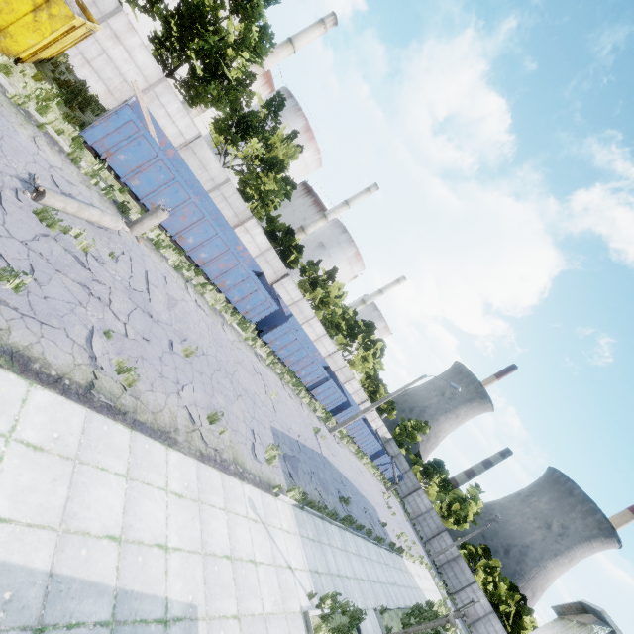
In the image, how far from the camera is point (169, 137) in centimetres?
1831

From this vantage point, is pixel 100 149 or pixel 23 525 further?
pixel 100 149

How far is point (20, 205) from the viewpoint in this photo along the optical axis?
6883 millimetres

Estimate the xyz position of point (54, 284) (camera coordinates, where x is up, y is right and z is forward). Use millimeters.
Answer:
(672, -5470, 6617)

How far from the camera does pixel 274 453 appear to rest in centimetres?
1166

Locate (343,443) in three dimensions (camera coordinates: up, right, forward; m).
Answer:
(-11.41, 2.37, 28.64)

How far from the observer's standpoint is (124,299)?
8641 millimetres

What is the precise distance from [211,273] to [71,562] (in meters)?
13.9

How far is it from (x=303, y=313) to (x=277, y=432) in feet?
54.6

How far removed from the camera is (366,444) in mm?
35344

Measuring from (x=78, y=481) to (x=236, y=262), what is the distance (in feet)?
43.1

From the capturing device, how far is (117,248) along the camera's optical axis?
980cm

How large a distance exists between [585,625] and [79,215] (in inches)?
1115

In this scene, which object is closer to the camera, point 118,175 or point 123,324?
point 123,324

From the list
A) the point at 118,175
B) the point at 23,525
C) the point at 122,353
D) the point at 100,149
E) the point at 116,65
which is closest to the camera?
the point at 23,525

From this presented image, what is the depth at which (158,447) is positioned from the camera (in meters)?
6.80

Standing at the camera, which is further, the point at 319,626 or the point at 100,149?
the point at 100,149

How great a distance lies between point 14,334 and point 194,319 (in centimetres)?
738

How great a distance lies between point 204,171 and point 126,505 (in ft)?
63.7

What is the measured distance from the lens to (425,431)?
180 feet

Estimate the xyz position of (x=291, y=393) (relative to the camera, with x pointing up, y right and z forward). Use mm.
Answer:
(-5041, -1658, 20812)

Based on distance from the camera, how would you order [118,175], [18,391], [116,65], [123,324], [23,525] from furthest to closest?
[116,65] → [118,175] → [123,324] → [18,391] → [23,525]

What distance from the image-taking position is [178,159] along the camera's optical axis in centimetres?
1680
